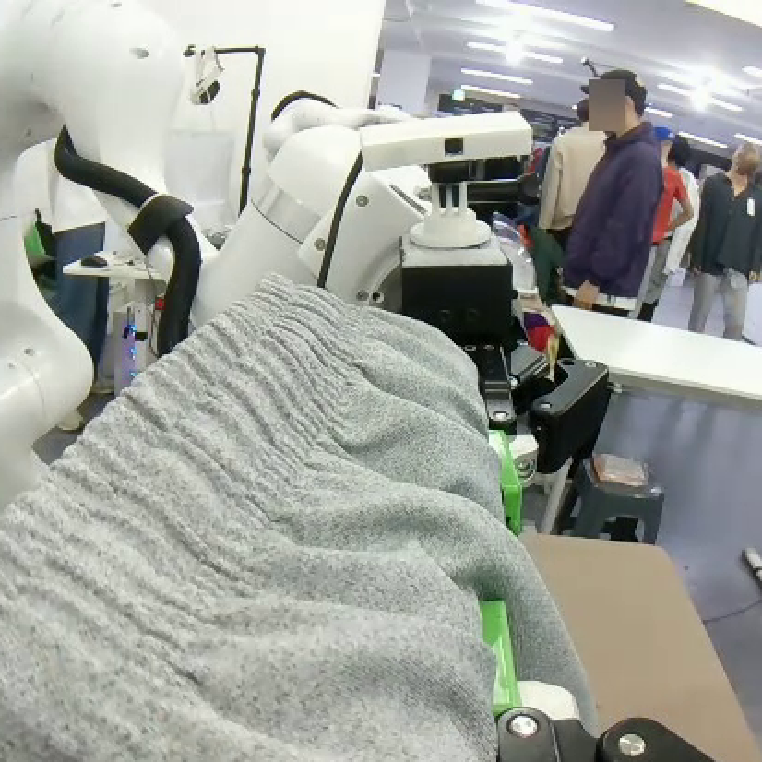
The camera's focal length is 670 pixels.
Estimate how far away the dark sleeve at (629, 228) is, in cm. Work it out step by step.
Actual size ≈ 18.6 cm
Edges: (605, 219), (650, 237)
Apparent size = √((650 - 605)² + (237 - 219)²) = 48 px
Distance from the camera = focal length × actual size / apparent size = 670 × 18.6 / 48 = 259.6 cm
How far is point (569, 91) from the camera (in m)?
5.255
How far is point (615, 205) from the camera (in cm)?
241.0
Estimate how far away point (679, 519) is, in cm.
282.5
